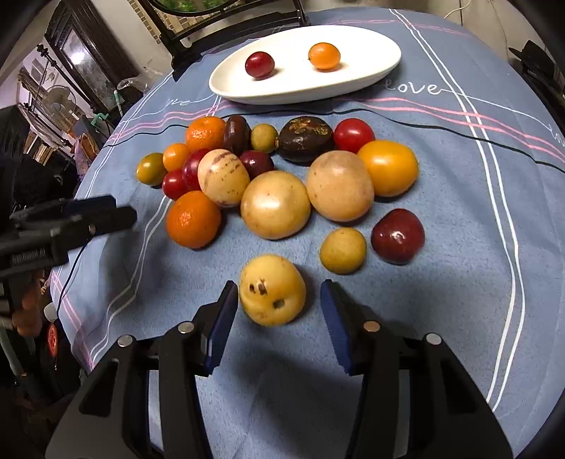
> 0.1 m — is the small red fruit near column 259, row 64 closer than that to the camera?
No.
> Can you tell if the small orange fruit near column 324, row 56 is closer to the camera than point column 153, row 104?
Yes.
> which of point column 273, row 409 and point column 356, row 150 does the camera see from farther away
Point column 356, row 150.
> Calculate the distance from the small red fruit near column 259, row 64 to the small orange fruit near column 324, row 56. A rough figure will do.
Around 0.08 m.
> point column 230, row 73 further from lens than point column 222, row 298
Yes.
